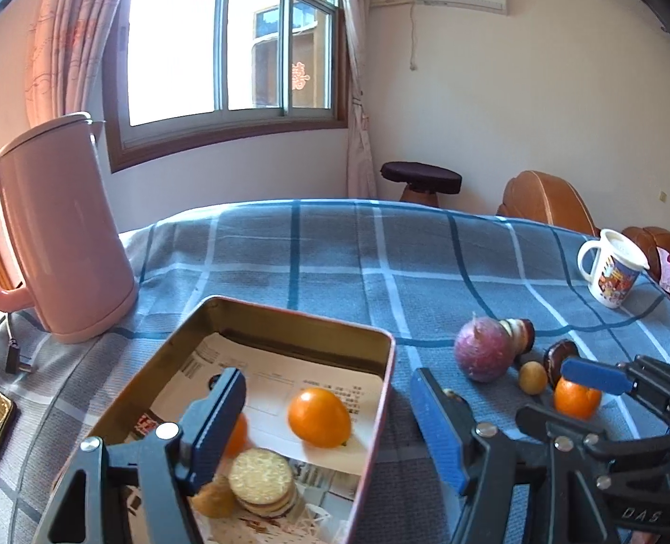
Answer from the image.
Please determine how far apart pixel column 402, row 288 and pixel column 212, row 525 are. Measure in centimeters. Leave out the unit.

27

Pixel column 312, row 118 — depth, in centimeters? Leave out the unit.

180

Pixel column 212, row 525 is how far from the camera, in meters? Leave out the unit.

0.10

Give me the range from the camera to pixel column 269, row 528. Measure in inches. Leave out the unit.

4

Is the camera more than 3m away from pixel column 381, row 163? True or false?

false

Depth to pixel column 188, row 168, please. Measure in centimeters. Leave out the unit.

105

